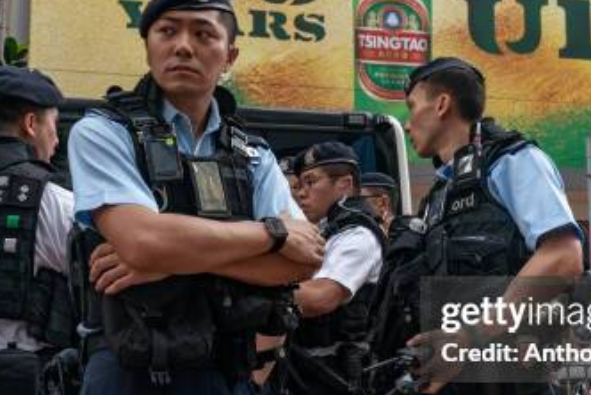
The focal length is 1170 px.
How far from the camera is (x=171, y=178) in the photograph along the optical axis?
2.93 metres

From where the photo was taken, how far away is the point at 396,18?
101 ft

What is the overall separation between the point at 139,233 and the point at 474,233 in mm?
1546

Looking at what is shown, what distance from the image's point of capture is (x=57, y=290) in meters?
4.07

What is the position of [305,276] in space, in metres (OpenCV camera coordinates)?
(0.03, 0.21, 3.06)

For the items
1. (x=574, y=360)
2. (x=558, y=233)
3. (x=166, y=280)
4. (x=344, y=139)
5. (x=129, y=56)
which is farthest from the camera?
(x=129, y=56)

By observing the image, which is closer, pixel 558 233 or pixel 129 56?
pixel 558 233

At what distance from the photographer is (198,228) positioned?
2.81 metres

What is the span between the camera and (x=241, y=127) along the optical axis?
10.7 ft

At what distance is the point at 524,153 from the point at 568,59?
95.8 feet

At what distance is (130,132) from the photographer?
9.77ft

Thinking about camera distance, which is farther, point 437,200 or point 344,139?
point 344,139

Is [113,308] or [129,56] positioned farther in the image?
[129,56]

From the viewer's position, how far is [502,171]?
395 centimetres

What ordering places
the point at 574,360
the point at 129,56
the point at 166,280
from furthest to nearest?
the point at 129,56, the point at 574,360, the point at 166,280

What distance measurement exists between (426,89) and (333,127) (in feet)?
15.4

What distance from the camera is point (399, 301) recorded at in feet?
14.3

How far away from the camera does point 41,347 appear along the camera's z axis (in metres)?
4.05

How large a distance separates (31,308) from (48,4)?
25492 millimetres

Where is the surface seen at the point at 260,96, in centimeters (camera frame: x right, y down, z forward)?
(-88, -256, 2980)

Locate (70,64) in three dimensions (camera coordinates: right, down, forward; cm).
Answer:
(-548, -323, 2862)

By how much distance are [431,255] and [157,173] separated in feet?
4.72

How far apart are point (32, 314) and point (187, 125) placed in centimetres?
121
